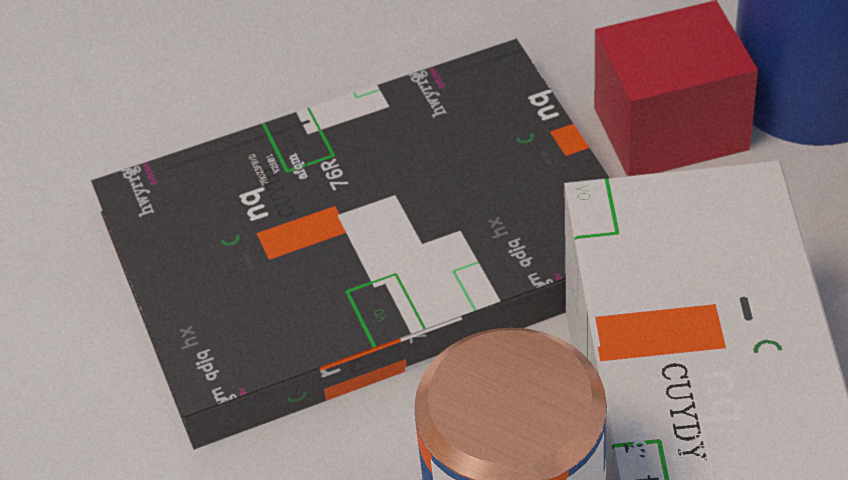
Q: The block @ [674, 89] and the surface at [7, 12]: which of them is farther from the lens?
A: surface at [7, 12]
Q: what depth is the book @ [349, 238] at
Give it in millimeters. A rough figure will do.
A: 685
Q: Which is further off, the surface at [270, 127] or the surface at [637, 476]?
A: surface at [270, 127]
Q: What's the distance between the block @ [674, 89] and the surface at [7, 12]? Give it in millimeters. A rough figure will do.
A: 315
